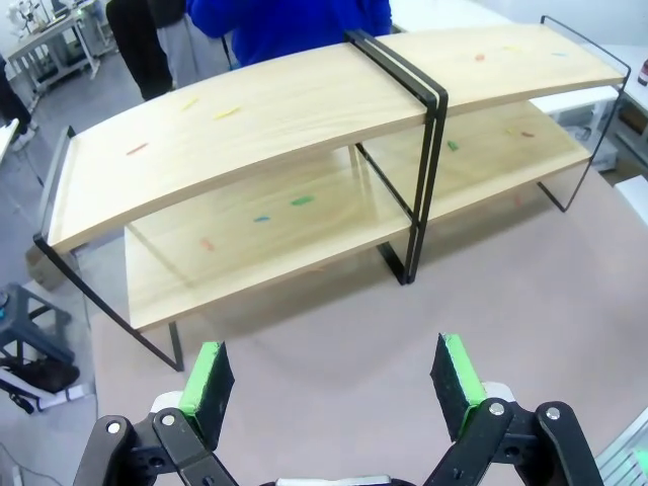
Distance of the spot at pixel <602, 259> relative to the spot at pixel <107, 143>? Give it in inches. 33.8 in
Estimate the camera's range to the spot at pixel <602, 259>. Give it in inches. 23.4 in
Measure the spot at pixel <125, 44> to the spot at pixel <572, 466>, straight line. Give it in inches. 125.4 in
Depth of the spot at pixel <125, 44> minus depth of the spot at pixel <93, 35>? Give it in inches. -43.9 in
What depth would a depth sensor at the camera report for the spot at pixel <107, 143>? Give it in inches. 14.3 in
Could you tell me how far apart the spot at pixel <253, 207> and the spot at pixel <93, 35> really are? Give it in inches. 186.4 in
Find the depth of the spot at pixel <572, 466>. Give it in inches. 2.4 in
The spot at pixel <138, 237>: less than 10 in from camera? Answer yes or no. no
